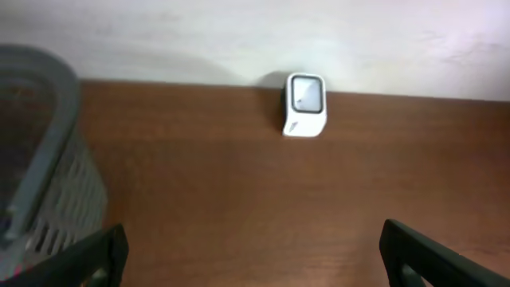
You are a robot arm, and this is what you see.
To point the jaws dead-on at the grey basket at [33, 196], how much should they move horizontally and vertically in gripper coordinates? left: 158 millimeters / down: 42 millimeters
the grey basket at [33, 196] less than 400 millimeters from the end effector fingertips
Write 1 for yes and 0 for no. 1
